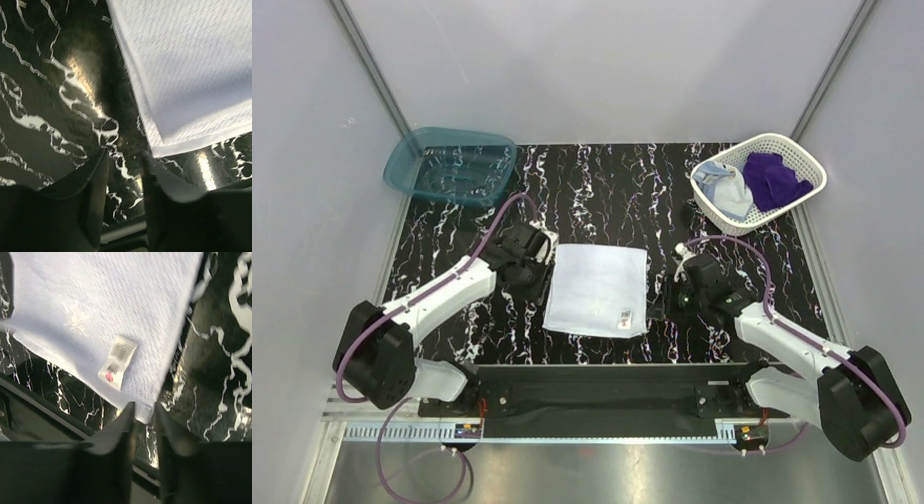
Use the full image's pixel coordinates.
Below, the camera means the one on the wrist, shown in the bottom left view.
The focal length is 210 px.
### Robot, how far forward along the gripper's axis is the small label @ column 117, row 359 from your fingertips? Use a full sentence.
The fingertips would draw level with the small label @ column 117, row 359 after a forward move of 0.067 m.

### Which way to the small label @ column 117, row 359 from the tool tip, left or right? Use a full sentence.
From the hand's current position, the small label @ column 117, row 359 is to the left.

